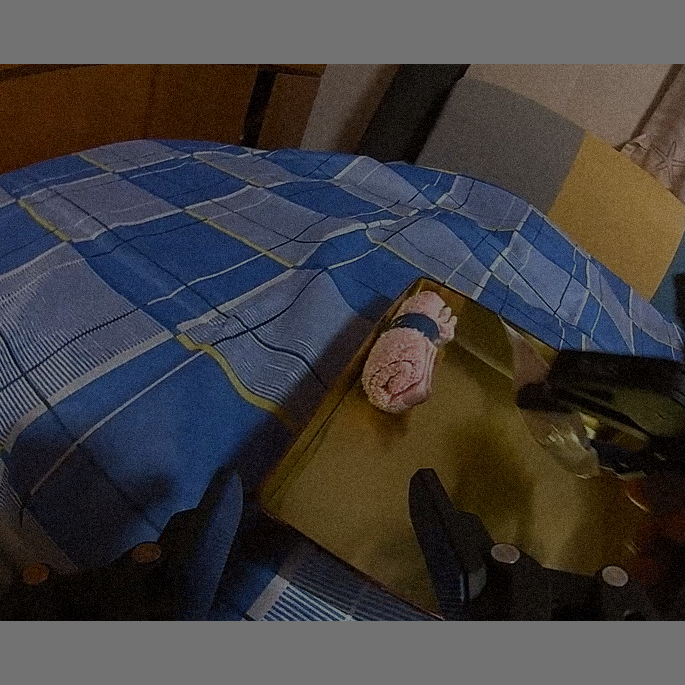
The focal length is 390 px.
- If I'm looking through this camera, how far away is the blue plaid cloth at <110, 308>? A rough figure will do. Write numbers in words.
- Eleven inches
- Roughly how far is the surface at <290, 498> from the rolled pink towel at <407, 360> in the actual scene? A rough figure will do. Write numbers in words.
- Five inches
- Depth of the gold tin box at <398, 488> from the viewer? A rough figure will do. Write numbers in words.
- Nine inches
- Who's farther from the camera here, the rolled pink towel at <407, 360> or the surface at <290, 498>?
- The rolled pink towel at <407, 360>
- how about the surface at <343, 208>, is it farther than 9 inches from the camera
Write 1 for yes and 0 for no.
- 1
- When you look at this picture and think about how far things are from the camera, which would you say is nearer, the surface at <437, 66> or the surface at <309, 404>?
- The surface at <309, 404>
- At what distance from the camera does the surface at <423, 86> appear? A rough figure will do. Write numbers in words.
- Thirty-eight inches
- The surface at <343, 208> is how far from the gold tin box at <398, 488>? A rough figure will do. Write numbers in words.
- Seventeen inches
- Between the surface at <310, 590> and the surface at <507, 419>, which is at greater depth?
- The surface at <507, 419>
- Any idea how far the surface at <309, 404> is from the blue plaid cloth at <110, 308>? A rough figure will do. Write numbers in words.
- Seven inches
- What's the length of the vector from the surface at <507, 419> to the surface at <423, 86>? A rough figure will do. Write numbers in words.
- Forty-two inches
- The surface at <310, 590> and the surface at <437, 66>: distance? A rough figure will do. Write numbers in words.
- Fifty inches
